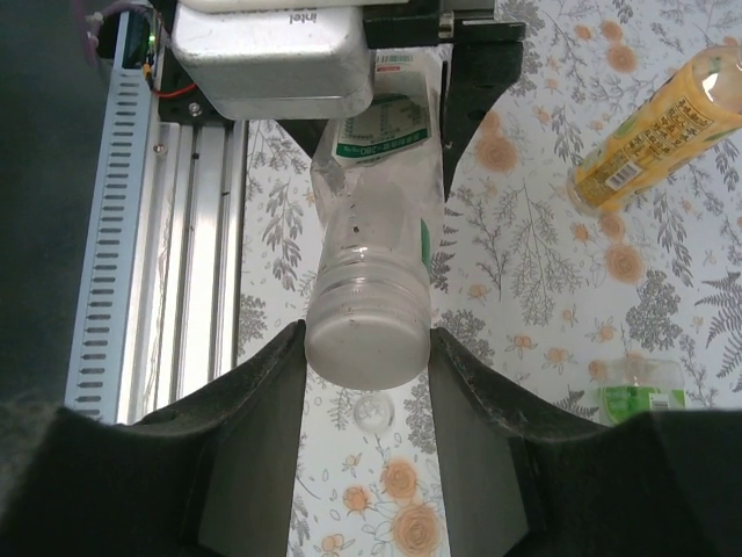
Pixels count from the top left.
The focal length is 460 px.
<question>If they were matching objects, which would take up more pixels in this wrist-camera shot, the aluminium rail seen at x=175, y=291 or the white bottle cap seen at x=369, y=341?</question>
<answer>The white bottle cap</answer>
<question>If I tell a helper to swap the aluminium rail seen at x=175, y=291 with the white bottle cap seen at x=369, y=341, in which direction would they carry the aluminium rail seen at x=175, y=291 across the image, right or left?</question>
<answer>Right</answer>
<question>Which way should the aluminium rail seen at x=175, y=291 be pushed to move it toward the middle of the photo, left or right?</question>
<answer>Right</answer>
<question>Which of the aluminium rail seen at x=175, y=291 or the white bottle cap seen at x=369, y=341 would a ball rolled straight from the camera at constant speed take longer to hit, if aimed at each in turn?</question>
<answer>The aluminium rail</answer>
